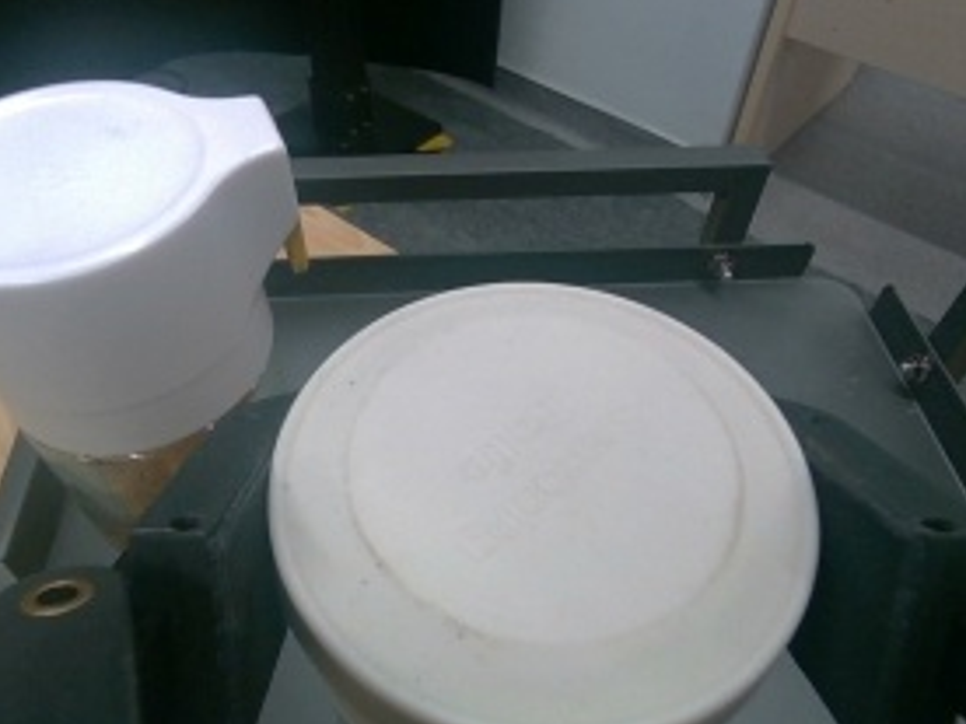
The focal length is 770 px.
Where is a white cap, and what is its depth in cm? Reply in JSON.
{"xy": [547, 508], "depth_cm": 7.9}
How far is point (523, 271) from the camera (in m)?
0.342
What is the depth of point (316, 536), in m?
0.077
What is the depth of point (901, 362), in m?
0.298
